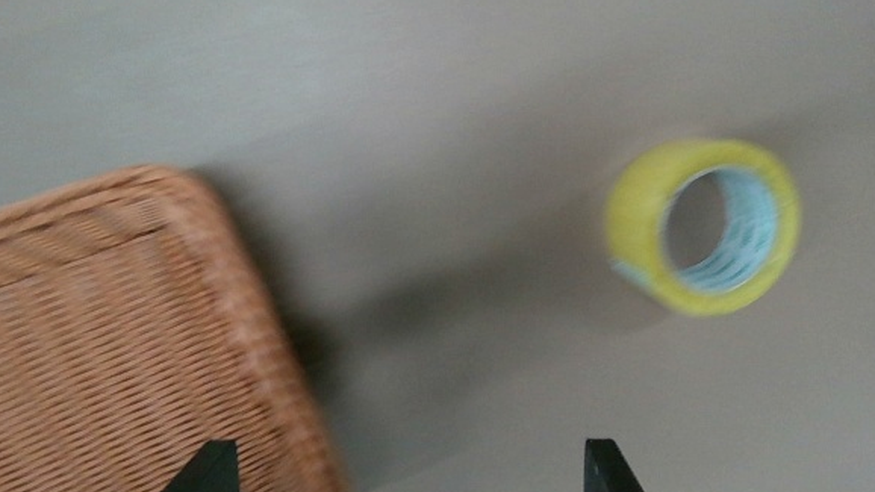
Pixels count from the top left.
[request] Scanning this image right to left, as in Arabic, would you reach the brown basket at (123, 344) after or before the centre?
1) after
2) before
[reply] 1
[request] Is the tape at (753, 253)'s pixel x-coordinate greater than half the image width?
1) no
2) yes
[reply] 2
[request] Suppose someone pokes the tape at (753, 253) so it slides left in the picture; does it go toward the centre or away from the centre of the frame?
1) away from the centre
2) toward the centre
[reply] 2
